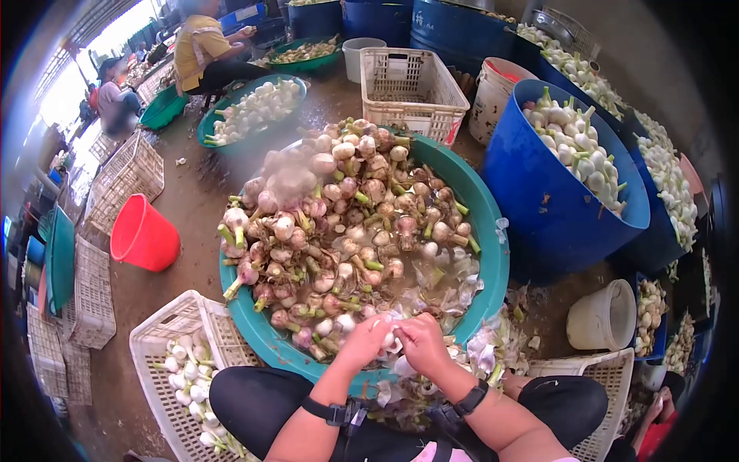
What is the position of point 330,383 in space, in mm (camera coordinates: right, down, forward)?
(-51, 216, 290)

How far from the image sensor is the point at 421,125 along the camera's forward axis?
0.766 metres

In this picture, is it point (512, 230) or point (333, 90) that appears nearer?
point (512, 230)

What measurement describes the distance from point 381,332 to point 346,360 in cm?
7.6

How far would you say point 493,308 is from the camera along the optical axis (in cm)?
47.4

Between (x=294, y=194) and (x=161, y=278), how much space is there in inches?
31.25

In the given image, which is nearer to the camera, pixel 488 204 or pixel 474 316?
pixel 474 316

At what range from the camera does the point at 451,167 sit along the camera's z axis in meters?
0.663

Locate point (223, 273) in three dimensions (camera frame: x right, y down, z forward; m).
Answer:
(-0.358, 0.099, 0.514)

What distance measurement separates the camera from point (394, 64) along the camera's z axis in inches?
37.74

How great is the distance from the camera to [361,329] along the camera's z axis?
0.367m

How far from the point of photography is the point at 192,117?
129.8 cm

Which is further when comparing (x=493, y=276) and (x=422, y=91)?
(x=422, y=91)

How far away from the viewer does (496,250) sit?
54.2cm

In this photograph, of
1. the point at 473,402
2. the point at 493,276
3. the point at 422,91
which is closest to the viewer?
the point at 473,402

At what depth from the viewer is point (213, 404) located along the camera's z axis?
24.1 cm

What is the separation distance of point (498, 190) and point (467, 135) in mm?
568

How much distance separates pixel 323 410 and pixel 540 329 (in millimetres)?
779

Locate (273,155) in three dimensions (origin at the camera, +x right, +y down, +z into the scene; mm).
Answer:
(-250, -212, 582)

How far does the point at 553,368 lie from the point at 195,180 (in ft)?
5.104

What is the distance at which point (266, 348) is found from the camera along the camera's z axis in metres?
0.442

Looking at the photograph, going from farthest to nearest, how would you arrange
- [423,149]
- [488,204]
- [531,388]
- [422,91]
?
[422,91], [423,149], [488,204], [531,388]

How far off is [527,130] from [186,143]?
5.249 ft
